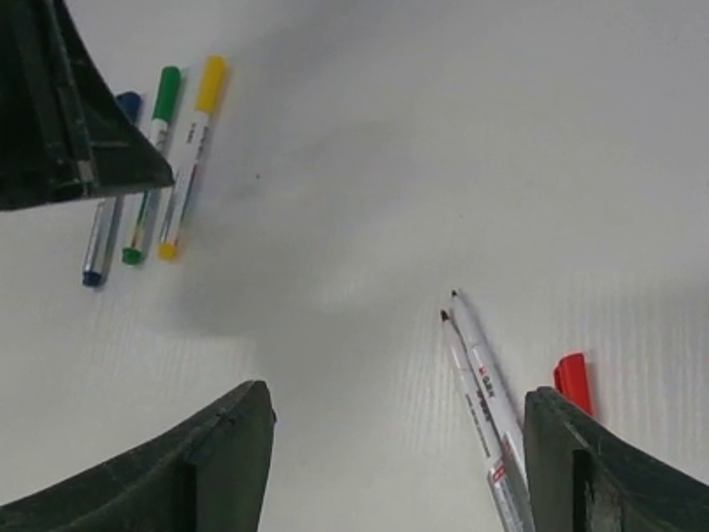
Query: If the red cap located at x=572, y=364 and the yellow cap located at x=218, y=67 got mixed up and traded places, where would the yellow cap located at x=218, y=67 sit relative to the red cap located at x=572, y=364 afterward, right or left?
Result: Right.
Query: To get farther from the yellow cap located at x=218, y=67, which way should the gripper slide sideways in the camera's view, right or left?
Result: Right.
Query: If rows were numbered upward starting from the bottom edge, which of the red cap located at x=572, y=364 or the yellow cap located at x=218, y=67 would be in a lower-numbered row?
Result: The red cap.
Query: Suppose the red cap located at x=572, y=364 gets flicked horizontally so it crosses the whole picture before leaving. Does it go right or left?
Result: Left.
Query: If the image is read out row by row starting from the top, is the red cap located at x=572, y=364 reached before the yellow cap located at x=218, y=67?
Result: No.
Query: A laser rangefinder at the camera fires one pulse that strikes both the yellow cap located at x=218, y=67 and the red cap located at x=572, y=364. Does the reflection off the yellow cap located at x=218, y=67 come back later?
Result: Yes.
